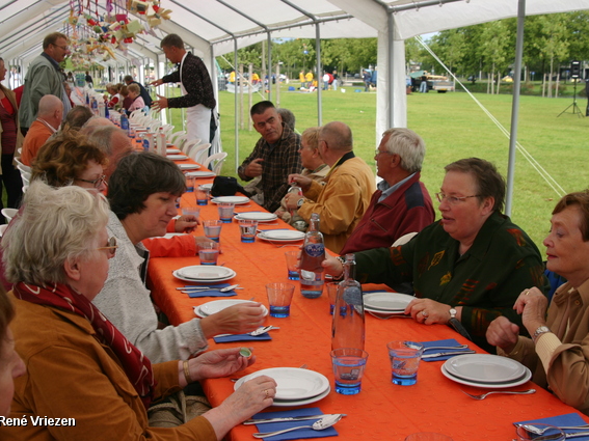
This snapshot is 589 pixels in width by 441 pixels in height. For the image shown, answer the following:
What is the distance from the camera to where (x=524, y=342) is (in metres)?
2.12

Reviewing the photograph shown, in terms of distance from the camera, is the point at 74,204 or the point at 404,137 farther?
the point at 404,137

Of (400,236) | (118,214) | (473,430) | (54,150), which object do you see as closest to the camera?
(473,430)

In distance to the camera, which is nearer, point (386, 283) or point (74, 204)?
point (74, 204)

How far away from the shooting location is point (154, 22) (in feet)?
21.4

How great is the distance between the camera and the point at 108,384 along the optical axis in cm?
147

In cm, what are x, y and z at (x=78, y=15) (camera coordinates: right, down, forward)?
(-346, -329, 993)

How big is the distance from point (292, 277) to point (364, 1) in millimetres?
3581

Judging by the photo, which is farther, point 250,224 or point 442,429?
point 250,224

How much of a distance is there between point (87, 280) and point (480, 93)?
40.2 metres

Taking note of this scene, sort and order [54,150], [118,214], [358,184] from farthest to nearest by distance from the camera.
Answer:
[358,184], [54,150], [118,214]

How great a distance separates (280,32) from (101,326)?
7739 mm

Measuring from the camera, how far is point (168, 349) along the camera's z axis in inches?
81.6

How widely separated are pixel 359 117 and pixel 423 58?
19.5 meters

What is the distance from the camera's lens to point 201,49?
12.9 metres

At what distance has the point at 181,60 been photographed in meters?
8.07

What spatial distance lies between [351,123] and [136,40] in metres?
7.67

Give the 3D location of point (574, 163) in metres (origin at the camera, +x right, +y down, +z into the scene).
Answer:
(5.95, -1.21, 12.94)

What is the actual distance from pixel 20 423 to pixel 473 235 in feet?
6.15

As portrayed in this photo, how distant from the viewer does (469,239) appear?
8.57ft

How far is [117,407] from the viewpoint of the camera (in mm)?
1465

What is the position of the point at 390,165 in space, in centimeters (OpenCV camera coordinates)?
(55, -32, 356)

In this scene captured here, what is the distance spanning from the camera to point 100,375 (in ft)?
4.78
